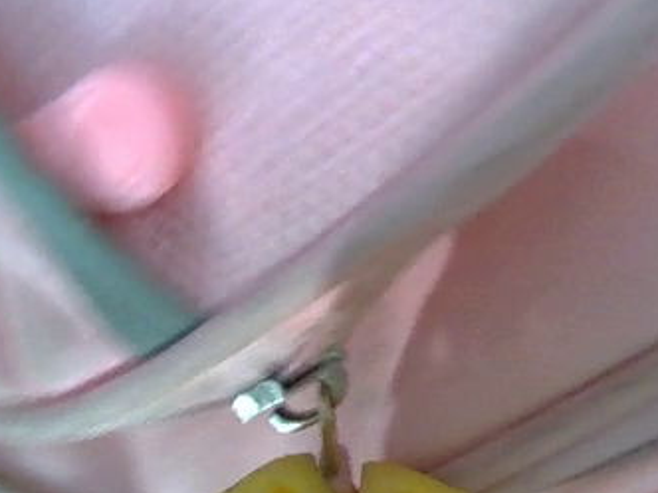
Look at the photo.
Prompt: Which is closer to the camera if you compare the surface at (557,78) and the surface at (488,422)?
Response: surface at (557,78)

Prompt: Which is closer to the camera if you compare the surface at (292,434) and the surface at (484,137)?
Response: surface at (484,137)

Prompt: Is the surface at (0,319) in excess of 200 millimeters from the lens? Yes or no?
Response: No

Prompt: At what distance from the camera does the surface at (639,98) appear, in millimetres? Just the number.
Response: 95

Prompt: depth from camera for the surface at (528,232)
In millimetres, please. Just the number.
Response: 103

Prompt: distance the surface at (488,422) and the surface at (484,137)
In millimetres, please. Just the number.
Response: 50

